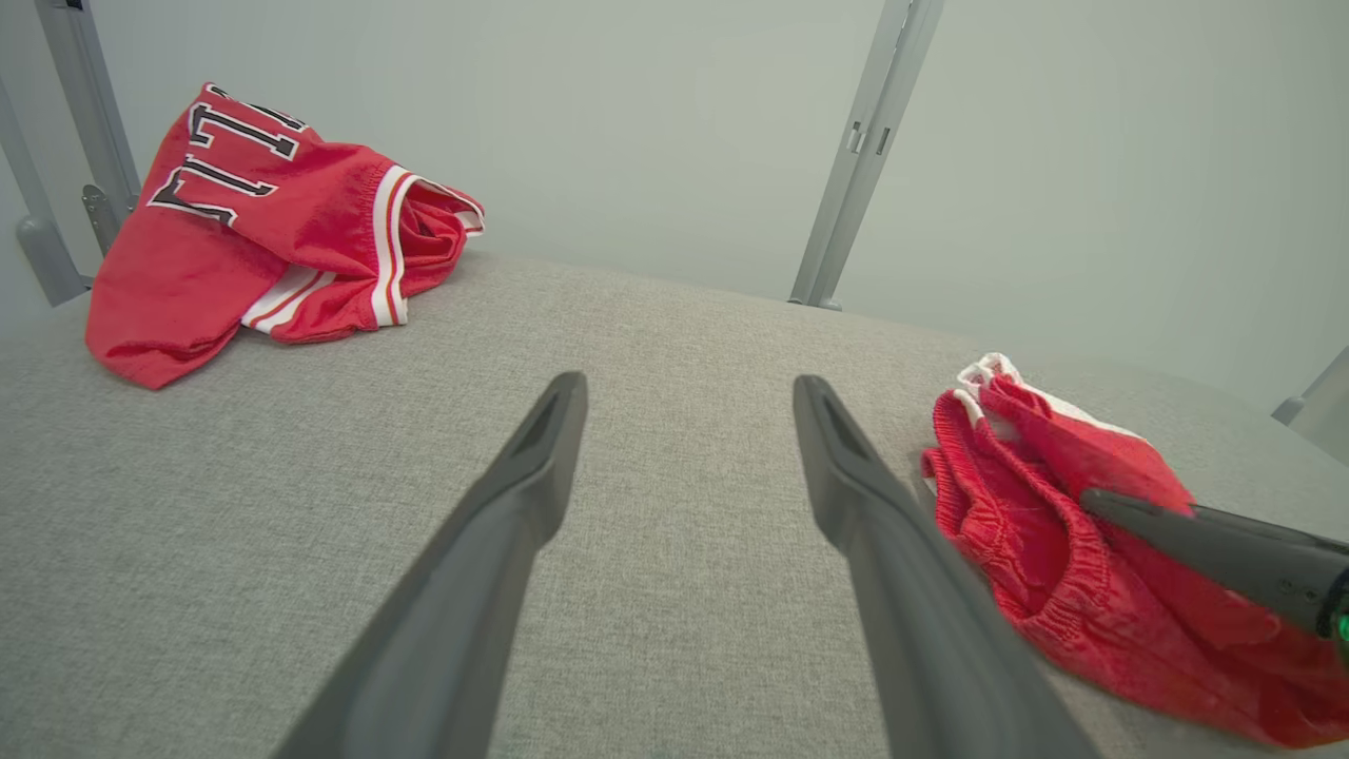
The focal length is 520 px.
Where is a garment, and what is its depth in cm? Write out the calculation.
Pixel: (288, 235)
Edges: (135, 209), (380, 326)
Size in the image = √((380 − 135)² + (326 − 209)²) = 272 px
True size ≈ 16.3 cm
Depth = focal length × true size / size in the image = 520 × 16.3 / 272 = 31.2 cm
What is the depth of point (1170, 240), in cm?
76.6
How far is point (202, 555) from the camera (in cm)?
18.4
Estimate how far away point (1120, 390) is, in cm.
44.8
